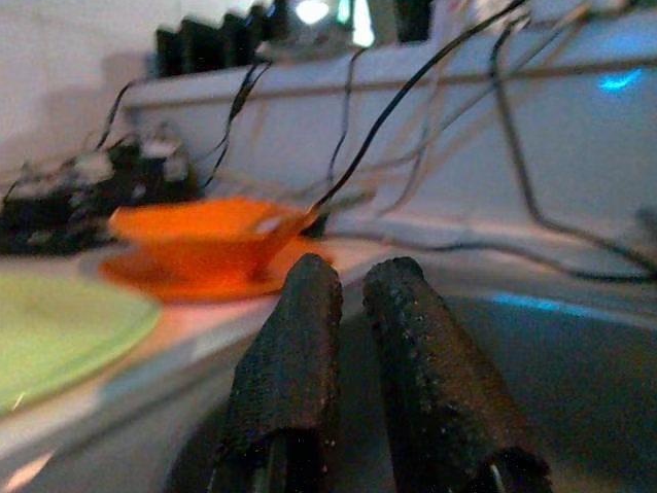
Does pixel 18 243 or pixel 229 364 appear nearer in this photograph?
pixel 229 364

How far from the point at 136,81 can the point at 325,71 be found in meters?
0.502

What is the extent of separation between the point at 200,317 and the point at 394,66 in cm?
35.4

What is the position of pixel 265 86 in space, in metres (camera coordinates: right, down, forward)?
(-0.094, -0.238, 0.602)

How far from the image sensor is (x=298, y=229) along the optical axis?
1.267 feet

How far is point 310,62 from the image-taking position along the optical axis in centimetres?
54.2

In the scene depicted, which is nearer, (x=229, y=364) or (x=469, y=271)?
(x=229, y=364)

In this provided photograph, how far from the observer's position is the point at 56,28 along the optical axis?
733 millimetres

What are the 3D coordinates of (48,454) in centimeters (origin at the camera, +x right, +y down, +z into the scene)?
(-12.6, 9.4, 18.4)

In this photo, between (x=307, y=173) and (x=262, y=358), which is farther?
(x=307, y=173)

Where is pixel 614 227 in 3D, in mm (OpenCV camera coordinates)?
(278, -18, 392)

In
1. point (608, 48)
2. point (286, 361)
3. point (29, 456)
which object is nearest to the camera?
point (286, 361)

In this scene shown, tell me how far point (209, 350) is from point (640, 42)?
0.436m

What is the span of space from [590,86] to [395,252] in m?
0.256

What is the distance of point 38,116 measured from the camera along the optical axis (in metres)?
0.730

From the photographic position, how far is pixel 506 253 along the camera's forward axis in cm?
45.8

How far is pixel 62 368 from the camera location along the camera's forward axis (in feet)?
0.783

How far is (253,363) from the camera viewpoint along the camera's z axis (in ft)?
0.217

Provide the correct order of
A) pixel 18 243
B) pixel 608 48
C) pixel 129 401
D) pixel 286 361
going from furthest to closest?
pixel 18 243, pixel 608 48, pixel 129 401, pixel 286 361

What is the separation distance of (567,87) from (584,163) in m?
0.074

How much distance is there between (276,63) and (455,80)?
0.264 m

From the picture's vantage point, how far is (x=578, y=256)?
0.412 metres

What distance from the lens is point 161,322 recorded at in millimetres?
317
